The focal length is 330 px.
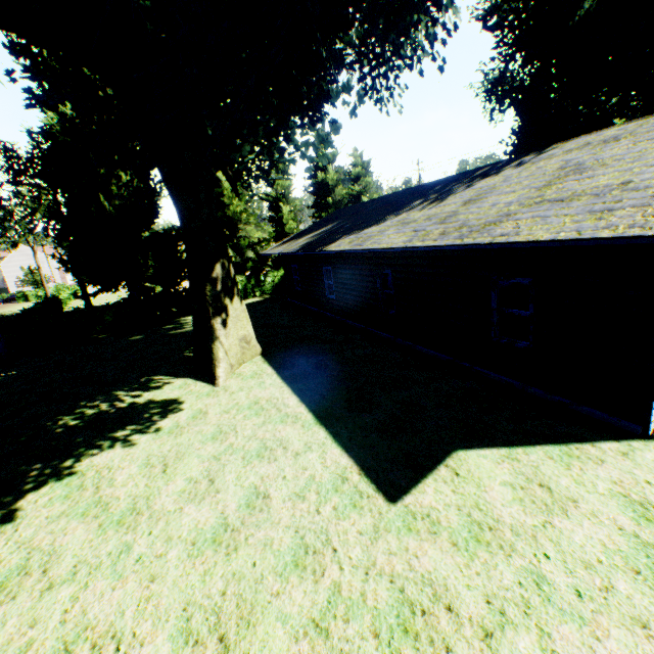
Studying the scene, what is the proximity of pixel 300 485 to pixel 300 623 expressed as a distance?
2.14m

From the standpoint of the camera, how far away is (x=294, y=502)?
541cm

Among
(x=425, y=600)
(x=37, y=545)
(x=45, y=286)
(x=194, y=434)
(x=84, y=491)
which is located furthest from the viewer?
(x=45, y=286)

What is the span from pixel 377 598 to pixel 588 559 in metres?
2.56

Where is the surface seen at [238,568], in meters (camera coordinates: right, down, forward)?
(-1.20, 3.27, 4.43)

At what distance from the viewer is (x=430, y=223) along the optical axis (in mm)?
9062

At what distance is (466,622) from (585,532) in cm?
206

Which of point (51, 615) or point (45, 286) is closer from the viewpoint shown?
point (51, 615)

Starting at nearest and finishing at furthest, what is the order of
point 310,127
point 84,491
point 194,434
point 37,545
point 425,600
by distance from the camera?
point 425,600, point 37,545, point 84,491, point 194,434, point 310,127

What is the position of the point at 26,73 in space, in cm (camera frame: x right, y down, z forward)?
(-1056, -891, 1148)

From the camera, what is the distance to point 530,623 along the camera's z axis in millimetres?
3389

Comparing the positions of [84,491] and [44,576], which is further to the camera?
[84,491]

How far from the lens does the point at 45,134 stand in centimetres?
2562

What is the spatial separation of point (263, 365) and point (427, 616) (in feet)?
29.8

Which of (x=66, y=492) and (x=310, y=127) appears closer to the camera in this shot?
(x=66, y=492)

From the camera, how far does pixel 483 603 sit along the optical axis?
3627mm

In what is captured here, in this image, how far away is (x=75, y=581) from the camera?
15.0 feet

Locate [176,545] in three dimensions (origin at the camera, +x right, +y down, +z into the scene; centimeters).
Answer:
(-228, 329, 494)

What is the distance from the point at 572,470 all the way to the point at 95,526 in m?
7.91

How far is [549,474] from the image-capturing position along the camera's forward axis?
5215mm

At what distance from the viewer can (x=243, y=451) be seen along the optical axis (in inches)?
275

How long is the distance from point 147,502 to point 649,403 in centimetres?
888

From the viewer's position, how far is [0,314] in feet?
130
